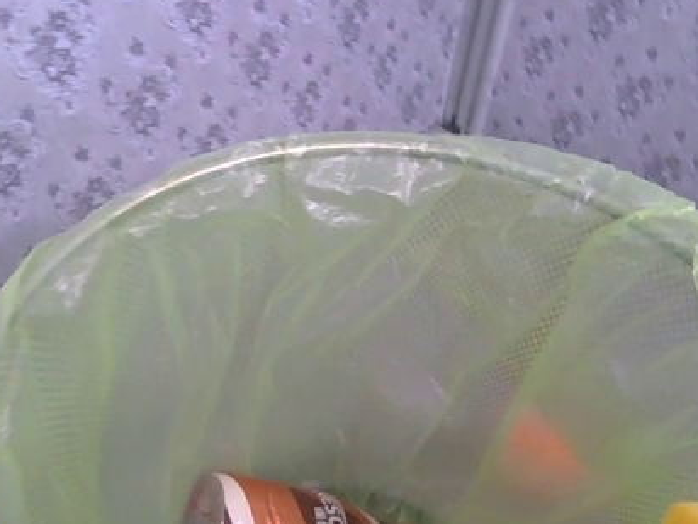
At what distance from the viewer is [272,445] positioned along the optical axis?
0.353m

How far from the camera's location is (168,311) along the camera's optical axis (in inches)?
10.33

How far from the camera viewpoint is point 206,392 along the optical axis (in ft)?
0.960

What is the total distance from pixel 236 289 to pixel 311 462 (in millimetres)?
147

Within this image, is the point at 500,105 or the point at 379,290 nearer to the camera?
the point at 379,290

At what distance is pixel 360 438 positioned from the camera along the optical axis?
0.384 m

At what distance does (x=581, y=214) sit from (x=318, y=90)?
42.9 cm

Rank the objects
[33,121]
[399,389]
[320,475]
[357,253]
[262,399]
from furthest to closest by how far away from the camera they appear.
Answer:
1. [33,121]
2. [320,475]
3. [399,389]
4. [262,399]
5. [357,253]

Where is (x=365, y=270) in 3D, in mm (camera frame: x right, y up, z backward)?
(7, -4, -306)

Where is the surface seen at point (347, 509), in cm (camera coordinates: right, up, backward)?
(-0.1, -14.1, -37.3)

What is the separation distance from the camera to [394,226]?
293mm

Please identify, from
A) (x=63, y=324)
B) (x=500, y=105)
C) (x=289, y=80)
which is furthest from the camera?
(x=500, y=105)

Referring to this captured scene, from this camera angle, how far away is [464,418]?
354 millimetres

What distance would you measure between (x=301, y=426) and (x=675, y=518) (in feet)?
0.919

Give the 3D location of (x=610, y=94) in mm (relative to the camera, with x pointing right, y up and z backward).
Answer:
(276, 177, -726)

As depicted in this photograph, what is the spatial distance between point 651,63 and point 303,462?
54.3cm

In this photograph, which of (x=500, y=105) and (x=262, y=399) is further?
(x=500, y=105)

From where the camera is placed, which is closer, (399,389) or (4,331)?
(4,331)

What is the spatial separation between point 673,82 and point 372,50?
0.974ft

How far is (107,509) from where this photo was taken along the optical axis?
25.7cm

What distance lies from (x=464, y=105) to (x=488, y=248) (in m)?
0.579

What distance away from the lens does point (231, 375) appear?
30.1cm

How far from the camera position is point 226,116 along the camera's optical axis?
22.72 inches
